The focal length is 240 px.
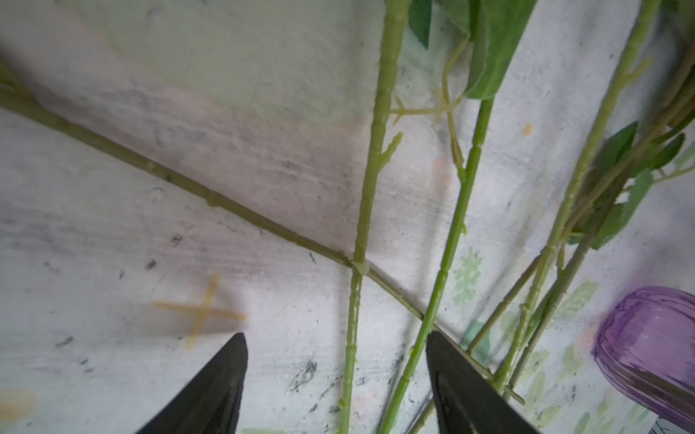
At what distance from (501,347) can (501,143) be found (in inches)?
5.56

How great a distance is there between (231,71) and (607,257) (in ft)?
0.985

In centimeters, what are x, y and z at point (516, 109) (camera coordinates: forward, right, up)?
(12.8, 9.2, 5.0)

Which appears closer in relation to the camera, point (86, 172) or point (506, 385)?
point (86, 172)

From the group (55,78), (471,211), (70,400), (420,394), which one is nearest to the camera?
(55,78)

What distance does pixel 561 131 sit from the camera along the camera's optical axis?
0.468 ft

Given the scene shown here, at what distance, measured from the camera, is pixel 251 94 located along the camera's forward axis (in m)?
0.085

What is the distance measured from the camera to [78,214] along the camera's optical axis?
0.076 m

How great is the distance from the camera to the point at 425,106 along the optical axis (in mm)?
109

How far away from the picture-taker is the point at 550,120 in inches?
5.41

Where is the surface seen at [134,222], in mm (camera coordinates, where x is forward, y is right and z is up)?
(82, -69, -4)

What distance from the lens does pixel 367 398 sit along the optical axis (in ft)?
0.479

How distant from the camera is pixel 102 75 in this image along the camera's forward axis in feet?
0.232

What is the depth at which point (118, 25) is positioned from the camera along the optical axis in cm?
6.9

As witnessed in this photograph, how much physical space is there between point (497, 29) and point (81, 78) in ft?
0.456

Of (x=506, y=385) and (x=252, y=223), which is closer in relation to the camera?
(x=252, y=223)

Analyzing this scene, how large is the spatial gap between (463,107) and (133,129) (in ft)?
0.428

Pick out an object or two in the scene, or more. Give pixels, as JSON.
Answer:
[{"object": "purple glass vase", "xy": [651, 349]}]
